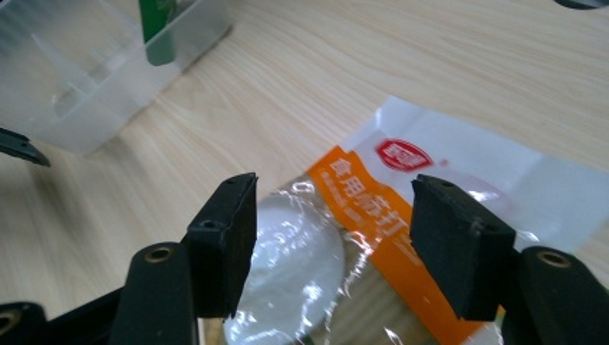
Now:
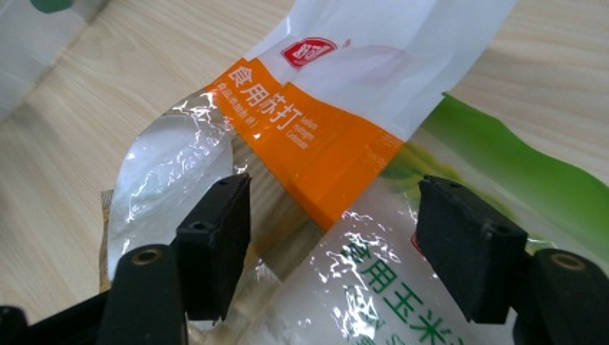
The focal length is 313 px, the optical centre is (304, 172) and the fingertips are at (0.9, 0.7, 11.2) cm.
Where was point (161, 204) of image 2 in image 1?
[274, 282]
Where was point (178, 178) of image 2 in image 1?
[286, 257]
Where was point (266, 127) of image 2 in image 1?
[372, 228]
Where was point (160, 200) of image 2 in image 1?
[270, 276]
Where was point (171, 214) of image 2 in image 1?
[289, 296]
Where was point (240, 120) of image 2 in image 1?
[339, 208]
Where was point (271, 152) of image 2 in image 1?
[382, 258]
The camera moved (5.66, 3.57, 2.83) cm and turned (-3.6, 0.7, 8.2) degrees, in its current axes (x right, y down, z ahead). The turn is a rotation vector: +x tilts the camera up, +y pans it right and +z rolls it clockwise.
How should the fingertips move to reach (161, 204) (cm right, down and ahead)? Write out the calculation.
In image 1: (274, 282)
Lens distortion: small
Without the rotation = (274, 282) rotated by (3.6, -0.7, -8.2) degrees = (285, 264)
Parallax in x = 285 − 161 = 124 px
Pixels from centre = 285 − 304 = -19 px
Depth = (focal length × move right − pixels from centre × move ahead) ÷ parallax = (313 × 5.66 − (-19) × 2.83) ÷ 124 = (1771.58 − (-53.77)) ÷ 124 = 1825.35 ÷ 124 = 14.7 cm
Right of the camera = (x − centre x) × depth ÷ focal length = (161 − 304) × 14.7 ÷ 313 = -6.7 cm
Down from the camera = (y − centre y) × depth ÷ focal length = (204 − 172) × 14.7 ÷ 313 = 1.5 cm
From the fingertips = (right, down, depth) − fingertips = (-6.7, 1.5, 14.7) − (0.9, 0.7, 11.2) = (-7.6, 0.8, 3.5) cm
Is that point where the fingertips would close? no
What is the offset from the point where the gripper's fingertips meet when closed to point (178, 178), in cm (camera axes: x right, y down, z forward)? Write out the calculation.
In image 1: (286, 257)
Lens distortion: small
Without the rotation = (286, 257) rotated by (3.6, -0.7, -8.2) degrees = (293, 238)
Parallax in x = 293 − 178 = 115 px
Pixels from centre = 293 − 304 = -11 px
Depth = (focal length × move right − pixels from centre × move ahead) ÷ parallax = (313 × 5.66 − (-11) × 2.83) ÷ 115 = (1771.58 − (-31.13)) ÷ 115 = 1802.71 ÷ 115 = 15.7 cm
Right of the camera = (x − centre x) × depth ÷ focal length = (178 − 304) × 15.7 ÷ 313 = -6.3 cm
Down from the camera = (y − centre y) × depth ÷ focal length = (178 − 172) × 15.7 ÷ 313 = 0.3 cm
From the fingertips = (right, down, depth) − fingertips = (-6.3, 0.3, 15.7) − (0.9, 0.7, 11.2) = (-7.2, -0.4, 4.5) cm
Is that point where the fingertips would close? no
